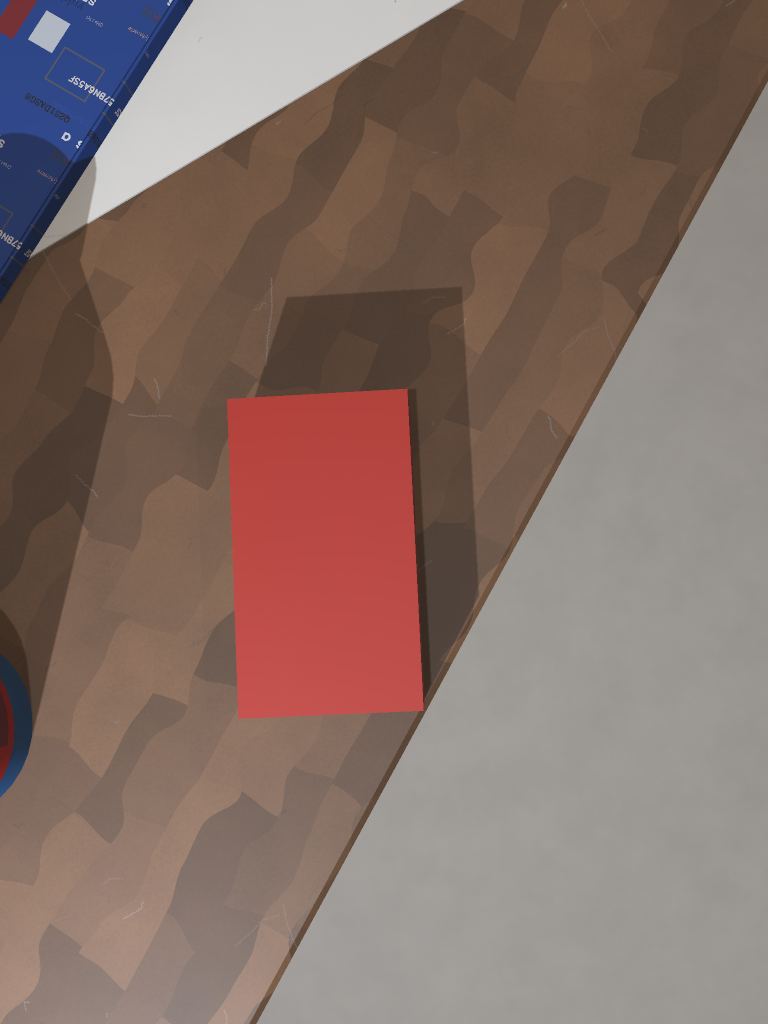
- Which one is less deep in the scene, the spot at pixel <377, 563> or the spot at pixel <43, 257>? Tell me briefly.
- The spot at pixel <377, 563>, by the look of it.
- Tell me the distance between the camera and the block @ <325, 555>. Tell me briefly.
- Somewhere near 30.3 cm.
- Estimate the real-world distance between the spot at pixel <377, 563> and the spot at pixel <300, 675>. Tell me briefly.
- roughly 3.8 cm
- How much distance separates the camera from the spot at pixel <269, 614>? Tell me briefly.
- About 30.2 cm.
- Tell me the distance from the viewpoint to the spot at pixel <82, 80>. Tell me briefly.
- Approximately 34.3 cm.
